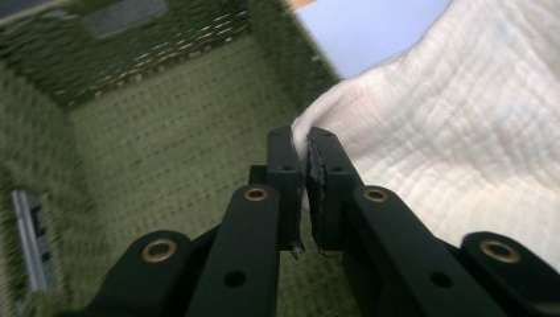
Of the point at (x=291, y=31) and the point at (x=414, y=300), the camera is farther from the point at (x=291, y=31).
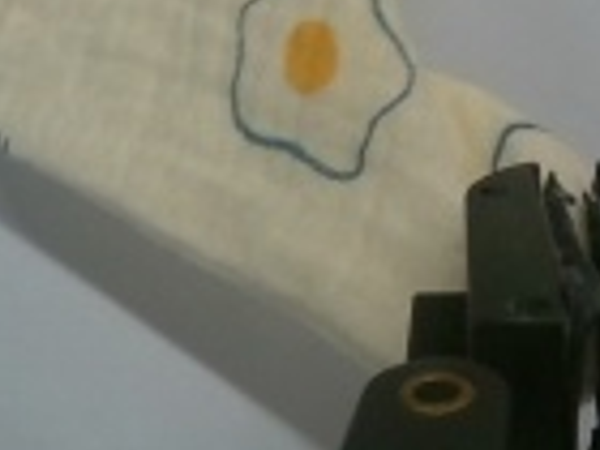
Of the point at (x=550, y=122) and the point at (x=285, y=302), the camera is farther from the point at (x=550, y=122).
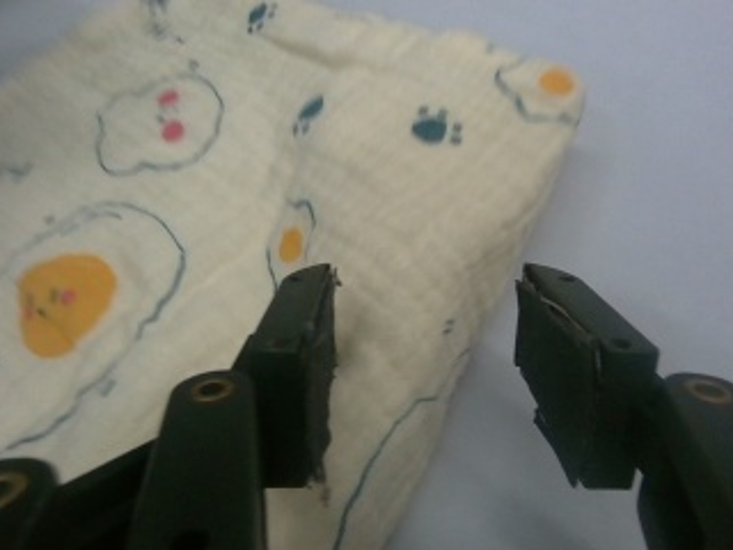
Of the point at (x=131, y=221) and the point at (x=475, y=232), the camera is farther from the point at (x=131, y=221).
